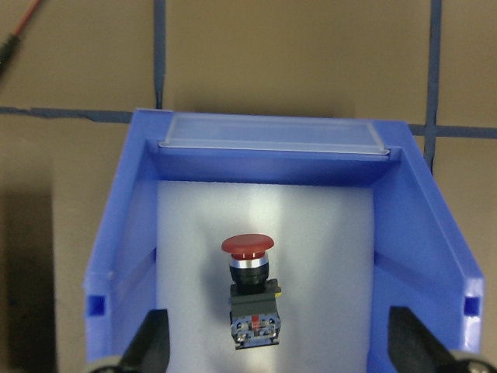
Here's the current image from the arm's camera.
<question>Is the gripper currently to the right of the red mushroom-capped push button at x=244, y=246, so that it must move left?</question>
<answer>yes</answer>
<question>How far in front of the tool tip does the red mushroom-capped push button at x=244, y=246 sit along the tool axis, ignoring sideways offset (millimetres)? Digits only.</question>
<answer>99</answer>
